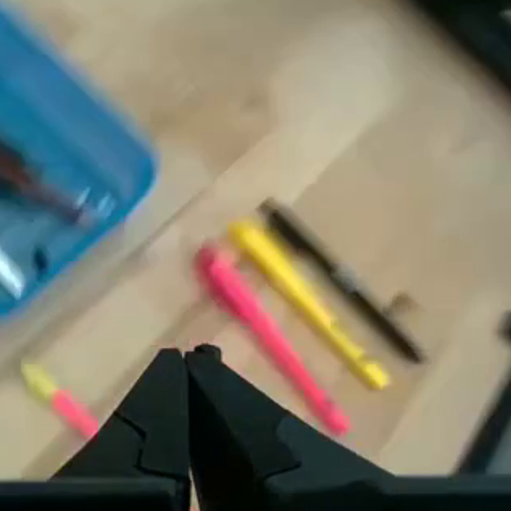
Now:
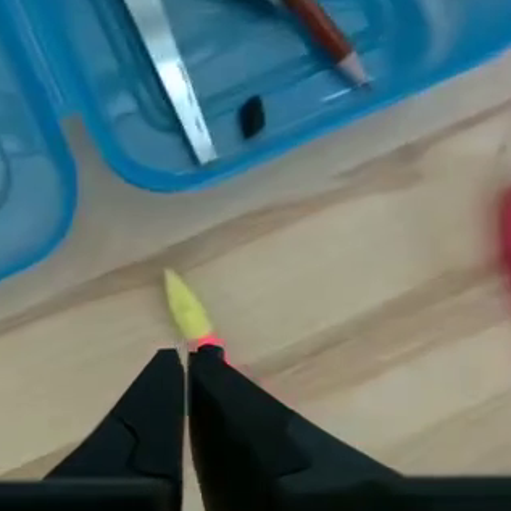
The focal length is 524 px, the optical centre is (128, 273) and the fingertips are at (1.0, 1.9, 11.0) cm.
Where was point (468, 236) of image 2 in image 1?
[185, 286]
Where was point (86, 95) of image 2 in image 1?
out of view
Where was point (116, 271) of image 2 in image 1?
out of view
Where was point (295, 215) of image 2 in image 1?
[86, 306]
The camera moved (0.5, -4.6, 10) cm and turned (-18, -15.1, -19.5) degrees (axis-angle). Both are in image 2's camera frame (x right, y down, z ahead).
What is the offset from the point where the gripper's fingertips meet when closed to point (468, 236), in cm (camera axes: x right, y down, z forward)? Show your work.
In image 1: (185, 286)
Lens distortion: small
Without the rotation = (185, 286) rotated by (18, 15.1, 19.5) degrees = (357, 161)
Shift in x = 357 - 468 = -111 px
Pixels from centre = 357 - 128 = 229 px
Depth = (focal length × move right - pixels from centre × move ahead) / shift = (524 × 0.5 - 229 × 10) / (-111) = (262 - 2290) / (-111) = -2028 / (-111) = 18.3 cm
Right of the camera = (x - centre x) × depth / focal length = (468 - 128) × 18.3 / 524 = 11.9 cm
Down from the camera = (y - centre y) × depth / focal length = (236 - 273) × 18.3 / 524 = -1.3 cm
Offset = (right, down, depth) - fingertips = (11.9, -1.3, 18.3) - (1.0, 1.9, 11.0) = (10.9, -3.2, 7.3) cm
Between the fingers? no
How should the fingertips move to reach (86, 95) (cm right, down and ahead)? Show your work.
In image 1: out of view, so can't triangulate
Depth by eye ≈ 16.3 cm
Right of the camera = (x - centre x) × depth / focal length = (86 - 128) × 16.3 / 524 = -1.3 cm
Down from the camera = (y - centre y) × depth / focal length = (95 - 273) × 16.3 / 524 = -5.5 cm
Offset = (right, down, depth) - fingertips = (-1.3, -5.5, 16.3) - (1.0, 1.9, 11.0) = (-2.3, -7.4, 5.3) cm
Between the fingers? no
